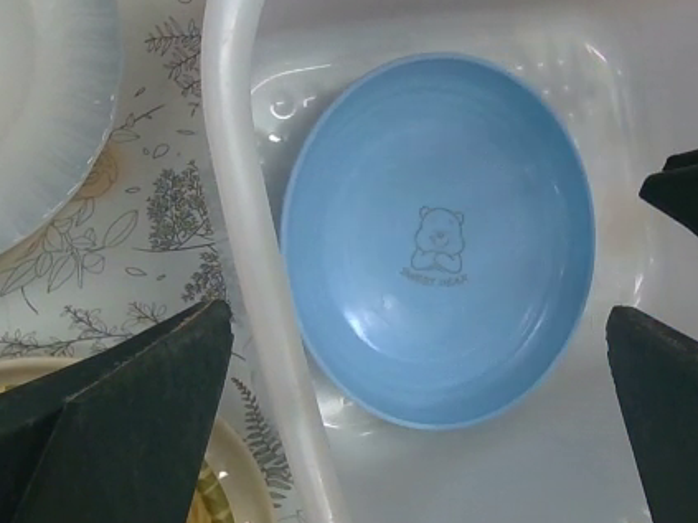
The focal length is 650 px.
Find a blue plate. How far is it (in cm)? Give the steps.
Position in the image: (438, 216)
Opposite edges: (399, 62), (481, 419)
Size in pixels = sqrt((481 - 399)^2 + (419 - 62)^2) = 366 px
True size: about 19.8 cm
Distance = focal length * true size / size in pixels = 650 * 19.8 / 366 = 35.2 cm
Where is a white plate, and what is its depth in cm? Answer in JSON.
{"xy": [12, 4], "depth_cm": 25.7}
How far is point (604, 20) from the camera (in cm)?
41.8
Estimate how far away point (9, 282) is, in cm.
26.8
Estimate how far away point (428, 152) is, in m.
0.361
